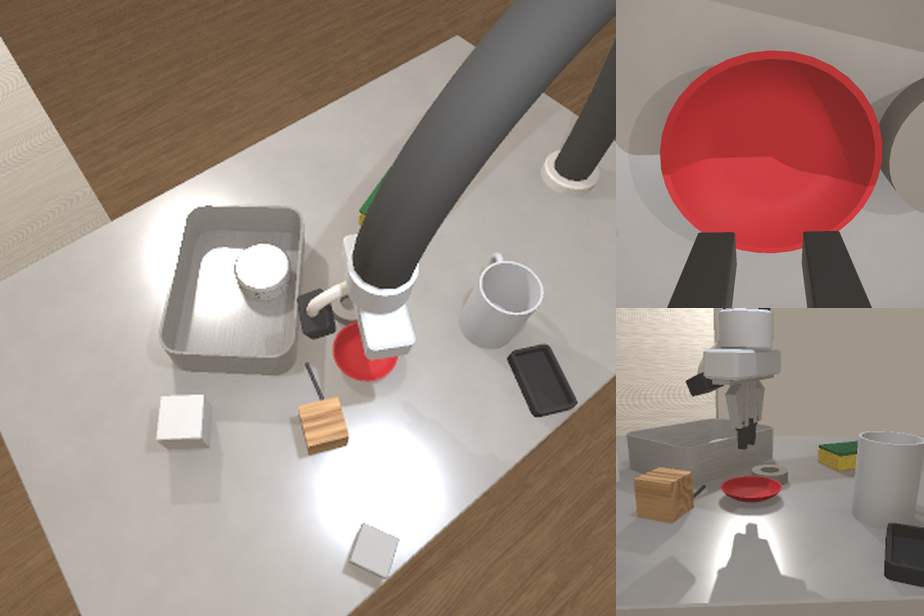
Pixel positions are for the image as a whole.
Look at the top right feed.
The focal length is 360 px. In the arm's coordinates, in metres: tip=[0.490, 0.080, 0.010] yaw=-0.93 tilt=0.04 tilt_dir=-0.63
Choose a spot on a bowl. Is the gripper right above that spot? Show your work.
Bowl: at (771, 150)
Going straight down, the gripper lands at: (762, 140)
Offset right in the image ≈ 0.004 m
Offset up in the image ≈ -0.004 m
Image right, in the arm's axes = (cos(yaw), sin(yaw)) = (cos(-0.93), sin(-0.93)) = (0.598, -0.802)
Image up, in the arm's axes = (-sin(yaw), cos(yaw)) = (0.802, 0.598)
Move = offset right * image right + offset up * image up = 0.004 * (0.598, -0.802) + (-0.004) * (0.802, 0.598) = (-0.001, -0.006) m
New position = tip + move = (0.490, 0.080) + (-0.001, -0.006) = (0.489, 0.074) m
Distance to move = sqrt((-0.001)^2 + (-0.006)^2) = 0.006 m
Lined up (within 0.02 m)? 0.006 < 0.02, so yes
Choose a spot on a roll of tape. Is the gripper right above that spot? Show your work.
Roll of tape: at (915, 134)
Going straight down, the gripper lands at: (762, 140)
Offset right in the image ≈ 0.061 m
Offset up in the image ≈ 0.008 m
Image right, in the arm's axes = (cos(yaw), sin(yaw)) = (cos(-0.93), sin(-0.93)) = (0.598, -0.802)
Image up, in the arm's axes = (-sin(yaw), cos(yaw)) = (0.802, 0.598)
Move = offset right * image right + offset up * image up = 0.061 * (0.598, -0.802) + 0.008 * (0.802, 0.598) = (0.043, -0.044) m
New position = tip + move = (0.490, 0.080) + (0.043, -0.044) = (0.533, 0.036) m
Distance to move = sqrt(0.043^2 + (-0.044)^2) = 0.062 m
Lined up (within 0.02 m)? 0.062 >= 0.02, so no
